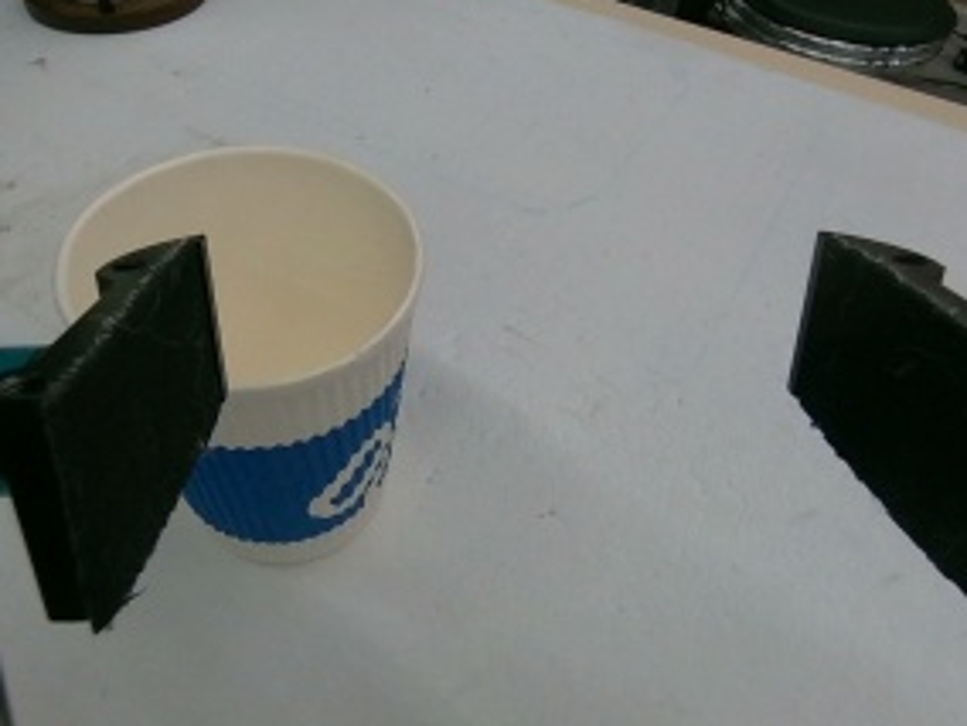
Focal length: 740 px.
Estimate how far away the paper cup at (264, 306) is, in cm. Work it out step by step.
True size ≈ 9.7 cm
Endpoints: (171, 163), (380, 482)
Size in the image = sqrt((380 - 171)^2 + (482 - 163)^2) = 381 px
Distance from the camera = focal length * true size / size in the image = 740 * 9.7 / 381 = 18.8 cm
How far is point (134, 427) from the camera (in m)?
0.08
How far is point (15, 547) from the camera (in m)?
0.20
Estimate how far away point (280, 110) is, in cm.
36.8
